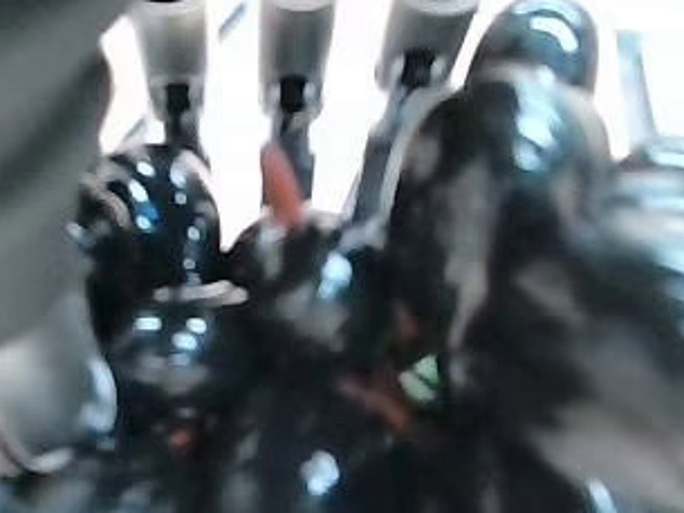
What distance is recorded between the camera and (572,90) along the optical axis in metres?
0.119

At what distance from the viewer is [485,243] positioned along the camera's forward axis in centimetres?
11.1

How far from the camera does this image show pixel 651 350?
0.094 meters

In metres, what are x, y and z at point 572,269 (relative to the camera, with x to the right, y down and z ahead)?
(0.029, 0.002, 0.100)

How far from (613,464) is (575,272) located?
2.7 cm

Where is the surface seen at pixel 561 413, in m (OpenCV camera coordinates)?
(0.030, 0.022, 0.106)

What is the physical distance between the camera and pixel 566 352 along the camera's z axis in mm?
104

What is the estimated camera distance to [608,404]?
100mm

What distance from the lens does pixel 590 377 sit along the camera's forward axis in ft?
0.334

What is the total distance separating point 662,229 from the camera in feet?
0.327

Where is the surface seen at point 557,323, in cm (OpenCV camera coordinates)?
(2.8, 1.0, 10.4)

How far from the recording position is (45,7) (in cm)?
6.9

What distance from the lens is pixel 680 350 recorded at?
0.092m
